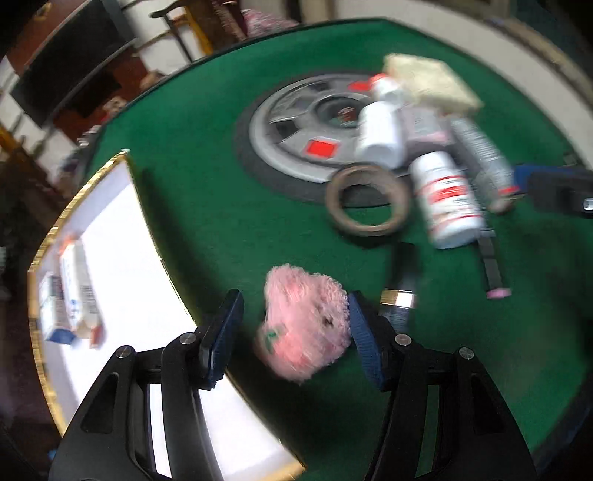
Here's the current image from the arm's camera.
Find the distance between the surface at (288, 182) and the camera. 0.174 m
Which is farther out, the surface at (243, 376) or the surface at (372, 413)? The surface at (243, 376)
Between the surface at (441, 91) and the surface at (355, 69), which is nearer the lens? The surface at (441, 91)
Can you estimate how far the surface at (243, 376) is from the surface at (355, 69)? 0.368 m
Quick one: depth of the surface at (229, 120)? 0.230 m
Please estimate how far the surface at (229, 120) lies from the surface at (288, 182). 0.130 m
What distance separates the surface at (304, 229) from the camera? 0.157 m
